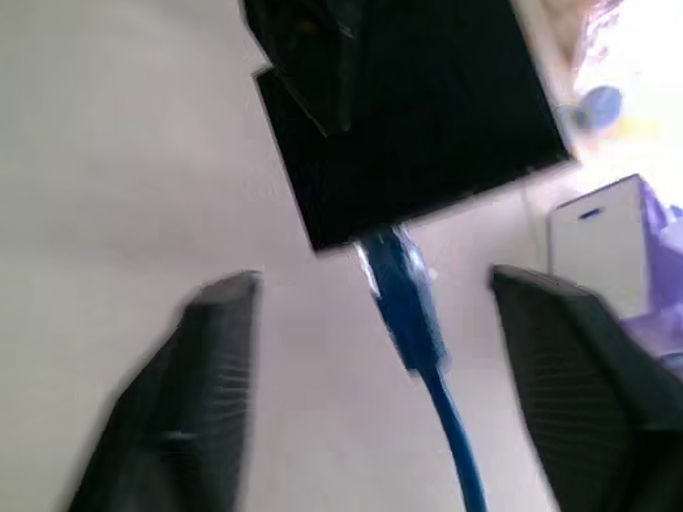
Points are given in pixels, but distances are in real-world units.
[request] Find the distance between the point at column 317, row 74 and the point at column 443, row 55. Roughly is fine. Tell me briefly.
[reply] That's roughly 3 cm.
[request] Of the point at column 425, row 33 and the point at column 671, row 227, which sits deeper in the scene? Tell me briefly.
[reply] It's the point at column 671, row 227.
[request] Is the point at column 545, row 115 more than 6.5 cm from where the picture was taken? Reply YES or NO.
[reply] YES
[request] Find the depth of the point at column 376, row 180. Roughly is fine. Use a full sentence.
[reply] The camera is 12 cm from the point at column 376, row 180.
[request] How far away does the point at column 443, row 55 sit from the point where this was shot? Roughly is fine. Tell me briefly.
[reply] Its depth is about 11 cm.
